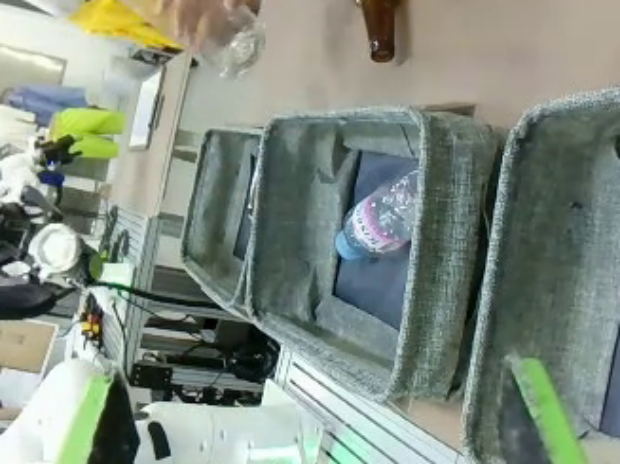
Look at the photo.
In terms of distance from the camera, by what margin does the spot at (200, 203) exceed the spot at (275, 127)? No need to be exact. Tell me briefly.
Approximately 344mm.
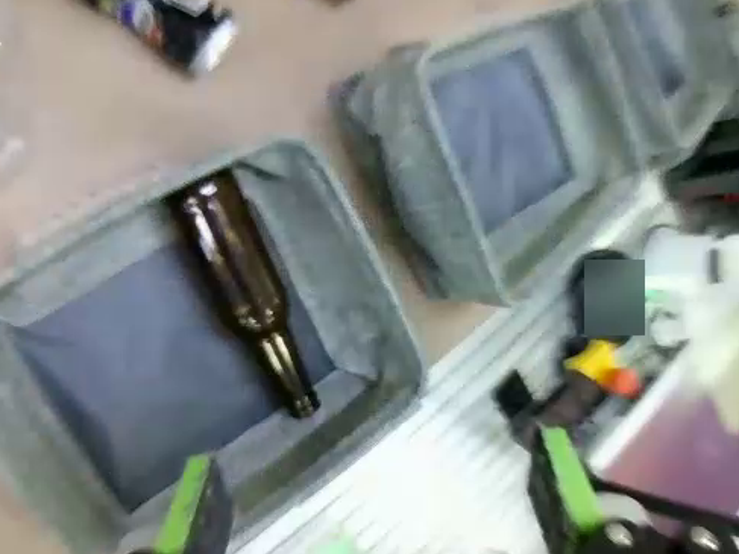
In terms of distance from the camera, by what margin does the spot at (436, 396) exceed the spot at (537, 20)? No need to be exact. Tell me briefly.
Approximately 168mm.
